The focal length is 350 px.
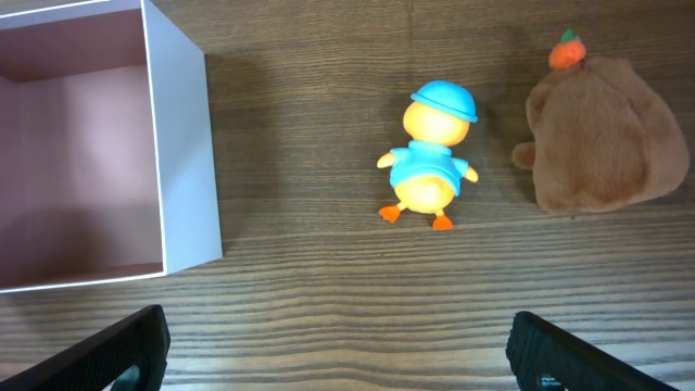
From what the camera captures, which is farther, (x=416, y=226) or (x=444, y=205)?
(x=416, y=226)

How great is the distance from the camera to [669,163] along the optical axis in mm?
220

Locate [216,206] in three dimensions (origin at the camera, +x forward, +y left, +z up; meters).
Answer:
(0.313, 0.114, -0.011)

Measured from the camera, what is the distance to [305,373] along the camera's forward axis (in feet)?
1.001

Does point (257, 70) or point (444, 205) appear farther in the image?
point (257, 70)

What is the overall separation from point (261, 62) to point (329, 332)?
0.818ft

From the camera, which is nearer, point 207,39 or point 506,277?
point 506,277

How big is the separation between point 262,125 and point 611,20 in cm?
31.9

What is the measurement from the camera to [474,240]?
11.85 inches

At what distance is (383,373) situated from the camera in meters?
0.301

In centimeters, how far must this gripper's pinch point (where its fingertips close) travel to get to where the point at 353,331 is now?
22.6

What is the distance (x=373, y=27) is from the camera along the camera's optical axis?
12.43 inches

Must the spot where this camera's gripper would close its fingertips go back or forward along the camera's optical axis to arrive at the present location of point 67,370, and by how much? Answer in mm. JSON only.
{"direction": "back", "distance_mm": 35}

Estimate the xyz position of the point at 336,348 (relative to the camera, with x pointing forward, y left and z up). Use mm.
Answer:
(304, 7, -133)

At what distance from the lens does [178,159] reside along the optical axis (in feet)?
0.847

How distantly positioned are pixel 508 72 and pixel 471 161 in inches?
3.35

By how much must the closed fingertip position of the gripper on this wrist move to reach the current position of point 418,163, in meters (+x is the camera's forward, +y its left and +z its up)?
(0.170, -0.056, 0.058)

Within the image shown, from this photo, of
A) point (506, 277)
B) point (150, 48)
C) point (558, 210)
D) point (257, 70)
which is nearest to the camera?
point (150, 48)

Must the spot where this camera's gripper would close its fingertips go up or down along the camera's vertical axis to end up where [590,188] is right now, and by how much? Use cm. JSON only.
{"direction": "up", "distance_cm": 3.9}

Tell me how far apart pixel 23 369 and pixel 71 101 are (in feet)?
0.828

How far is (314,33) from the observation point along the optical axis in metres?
0.319

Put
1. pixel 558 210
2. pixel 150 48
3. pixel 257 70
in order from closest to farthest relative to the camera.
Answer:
pixel 150 48 → pixel 558 210 → pixel 257 70

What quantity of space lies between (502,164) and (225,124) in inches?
9.75

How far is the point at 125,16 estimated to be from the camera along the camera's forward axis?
0.254 metres

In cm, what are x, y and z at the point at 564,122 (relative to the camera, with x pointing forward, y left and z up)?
(24.2, -15.2, 5.0)

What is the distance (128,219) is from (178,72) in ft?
0.481

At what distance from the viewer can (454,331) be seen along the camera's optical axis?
0.299 m
